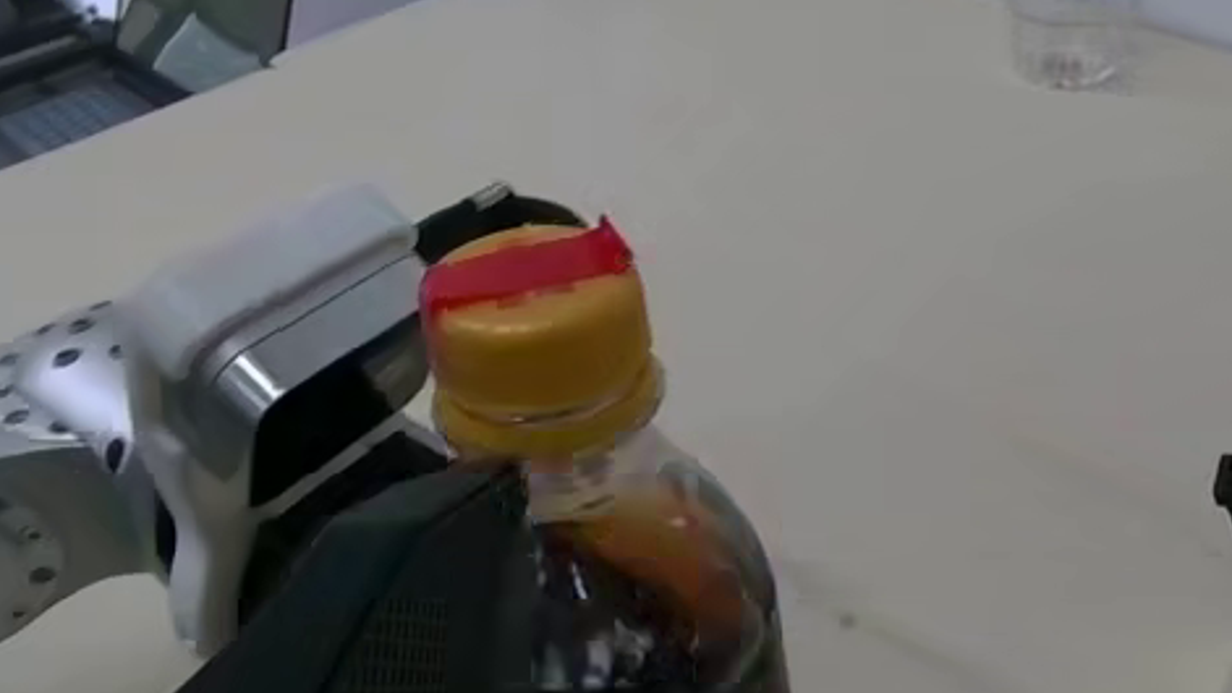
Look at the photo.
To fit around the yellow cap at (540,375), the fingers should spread 2.9 cm.
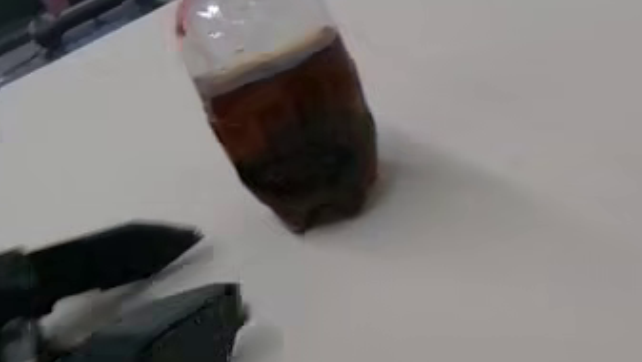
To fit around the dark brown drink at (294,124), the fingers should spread 6.5 cm.
